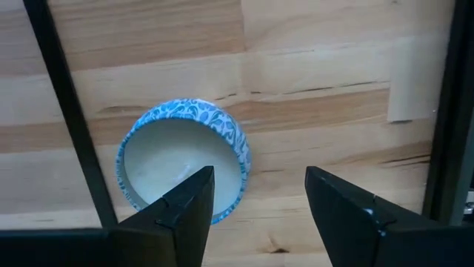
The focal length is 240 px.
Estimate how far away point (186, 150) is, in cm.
11.1
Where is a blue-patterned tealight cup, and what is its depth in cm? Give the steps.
Location: (181, 160)
Endpoints: (119, 146), (249, 169)
Span in the image = sqrt((249 - 119)**2 + (169 - 146)**2) = 132 px
Real span ~ 5.9 cm
Distance from the camera = focal length * real span / span in the image = 240 * 5.9 / 132 = 10.7 cm
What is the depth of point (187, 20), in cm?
12.3
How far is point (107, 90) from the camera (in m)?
0.137
